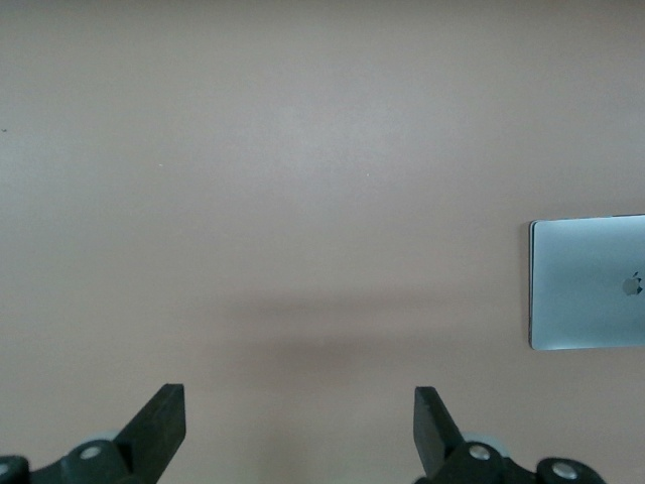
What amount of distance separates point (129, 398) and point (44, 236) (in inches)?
11.90

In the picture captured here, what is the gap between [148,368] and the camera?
2.127ft

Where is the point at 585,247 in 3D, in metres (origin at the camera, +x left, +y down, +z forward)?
(-0.404, 0.002, 0.604)

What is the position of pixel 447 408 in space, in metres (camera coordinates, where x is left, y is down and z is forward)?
(-0.202, 0.268, 0.641)

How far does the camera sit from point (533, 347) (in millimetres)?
624

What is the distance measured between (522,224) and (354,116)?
311 mm

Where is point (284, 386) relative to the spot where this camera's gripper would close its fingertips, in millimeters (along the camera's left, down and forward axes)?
(57, 170, 481)

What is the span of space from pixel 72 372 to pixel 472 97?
30.97 inches

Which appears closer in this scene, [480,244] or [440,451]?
[440,451]

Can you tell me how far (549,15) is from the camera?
1.871 feet

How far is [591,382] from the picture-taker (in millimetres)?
627

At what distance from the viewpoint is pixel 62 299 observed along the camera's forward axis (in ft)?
2.102

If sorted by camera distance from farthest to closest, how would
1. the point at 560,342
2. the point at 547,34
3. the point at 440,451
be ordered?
the point at 560,342
the point at 547,34
the point at 440,451

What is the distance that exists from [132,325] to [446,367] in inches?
20.52

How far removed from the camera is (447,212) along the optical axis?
60.8 centimetres

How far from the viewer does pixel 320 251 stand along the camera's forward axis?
0.620m

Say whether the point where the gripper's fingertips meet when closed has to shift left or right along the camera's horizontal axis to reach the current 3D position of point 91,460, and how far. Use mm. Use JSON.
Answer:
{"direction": "left", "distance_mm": 50}

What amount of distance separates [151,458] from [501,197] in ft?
1.963

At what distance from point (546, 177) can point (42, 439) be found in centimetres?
93.8

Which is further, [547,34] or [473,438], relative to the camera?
[473,438]

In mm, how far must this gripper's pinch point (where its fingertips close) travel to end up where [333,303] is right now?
465

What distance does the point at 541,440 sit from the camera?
64.0 cm

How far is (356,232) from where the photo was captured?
61.5cm

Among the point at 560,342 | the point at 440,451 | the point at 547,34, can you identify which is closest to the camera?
the point at 440,451

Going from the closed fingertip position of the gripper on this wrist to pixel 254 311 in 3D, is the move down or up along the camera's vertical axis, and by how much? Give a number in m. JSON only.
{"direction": "down", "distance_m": 0.043}

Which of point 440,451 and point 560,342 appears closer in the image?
point 440,451

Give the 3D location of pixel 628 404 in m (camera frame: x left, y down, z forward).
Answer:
(-0.491, 0.257, 0.628)
